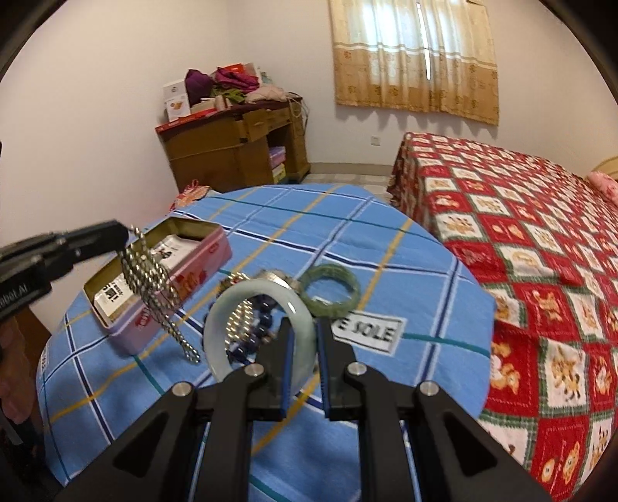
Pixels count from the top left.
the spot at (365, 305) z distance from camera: 214 millimeters
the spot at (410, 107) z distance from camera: 1491 millimeters
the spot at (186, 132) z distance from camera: 1096 millimeters
